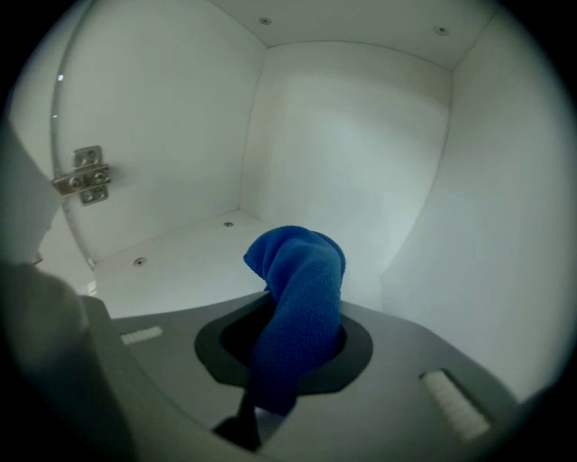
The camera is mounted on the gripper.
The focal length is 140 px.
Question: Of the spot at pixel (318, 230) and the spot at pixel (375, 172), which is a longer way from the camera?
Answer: The spot at pixel (318, 230).

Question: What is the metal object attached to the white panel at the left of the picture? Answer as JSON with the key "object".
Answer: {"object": "hinge"}

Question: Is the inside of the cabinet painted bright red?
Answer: No, the inside of the cabinet is white.

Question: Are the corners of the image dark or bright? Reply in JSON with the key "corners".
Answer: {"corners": "dark"}

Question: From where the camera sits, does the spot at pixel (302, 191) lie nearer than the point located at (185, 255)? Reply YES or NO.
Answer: NO.

